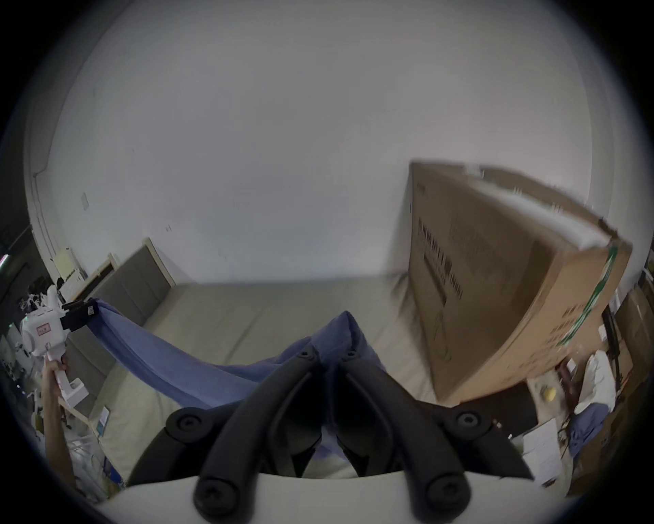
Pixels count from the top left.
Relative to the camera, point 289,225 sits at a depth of 80 cm.
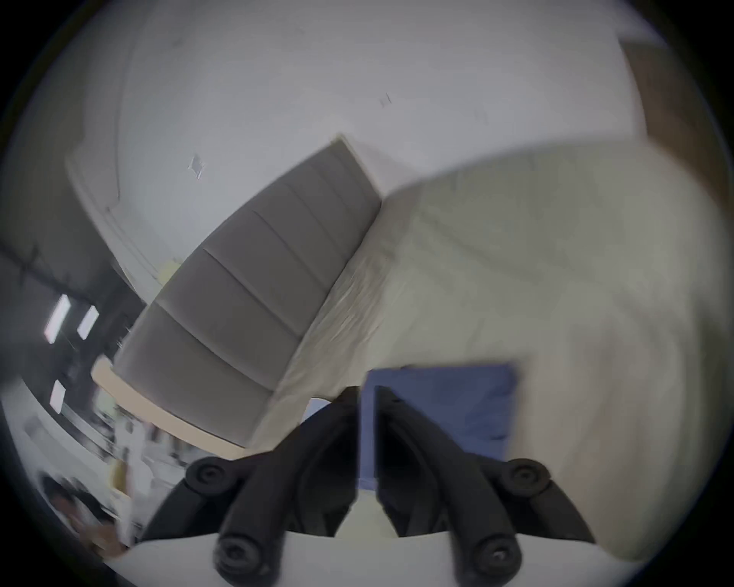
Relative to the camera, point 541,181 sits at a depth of 45 cm.
